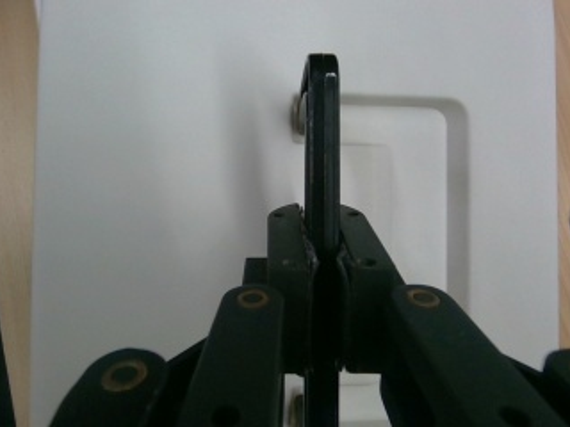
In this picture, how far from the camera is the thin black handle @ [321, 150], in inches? 3.4 in, roughly.
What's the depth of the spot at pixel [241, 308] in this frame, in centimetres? It's roughly 6.9 cm from the lens.
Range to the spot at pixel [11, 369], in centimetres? The camera is 28.6 cm from the spot at pixel [11, 369].
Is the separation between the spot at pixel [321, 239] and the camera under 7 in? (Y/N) Y
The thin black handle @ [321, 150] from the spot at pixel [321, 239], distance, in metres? Close to 0.020 m.
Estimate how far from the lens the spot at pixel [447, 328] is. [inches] 2.5 in.
